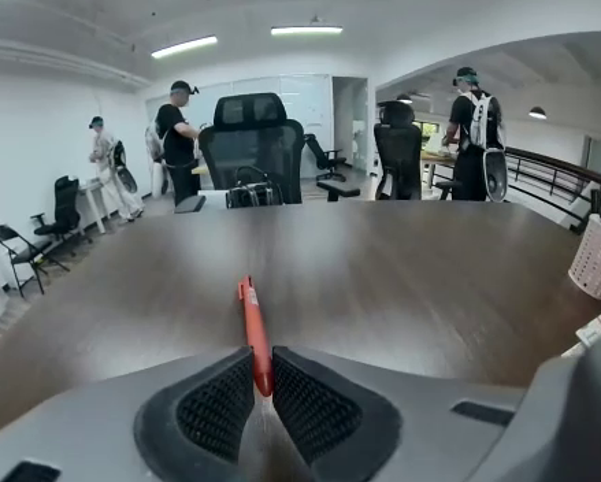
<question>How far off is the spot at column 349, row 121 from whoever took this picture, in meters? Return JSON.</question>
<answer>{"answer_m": 4.713}</answer>
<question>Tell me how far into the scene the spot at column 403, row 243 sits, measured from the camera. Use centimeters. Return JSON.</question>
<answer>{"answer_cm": 30.8}</answer>
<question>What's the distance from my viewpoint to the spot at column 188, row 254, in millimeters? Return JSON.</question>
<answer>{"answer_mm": 281}</answer>
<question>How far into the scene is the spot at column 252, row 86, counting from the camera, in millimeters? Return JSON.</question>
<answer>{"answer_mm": 3858}</answer>
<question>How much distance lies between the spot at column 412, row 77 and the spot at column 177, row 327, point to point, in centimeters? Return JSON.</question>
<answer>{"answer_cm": 516.5}</answer>
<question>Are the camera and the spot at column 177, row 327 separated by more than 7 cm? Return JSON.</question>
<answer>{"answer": true}</answer>
